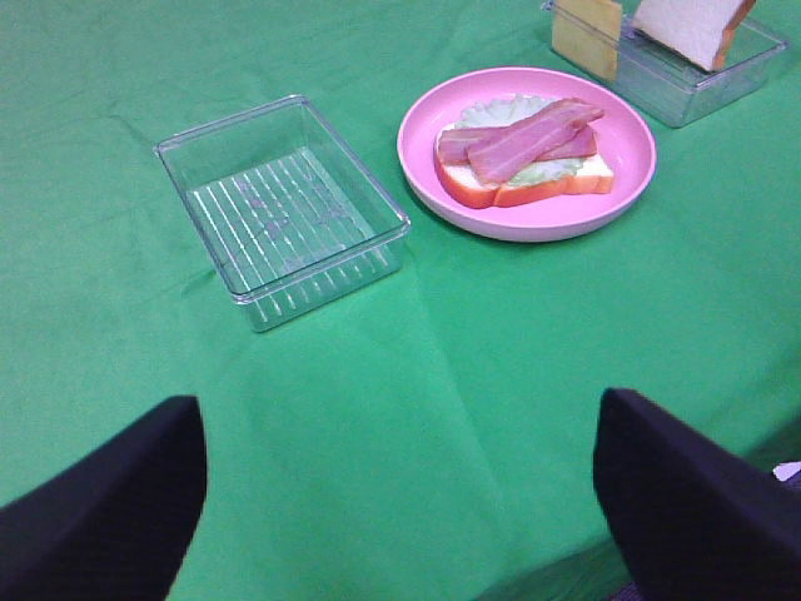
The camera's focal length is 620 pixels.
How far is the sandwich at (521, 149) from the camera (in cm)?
51.0
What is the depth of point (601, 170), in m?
0.501
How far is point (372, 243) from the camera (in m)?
0.425
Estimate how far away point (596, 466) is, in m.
0.121
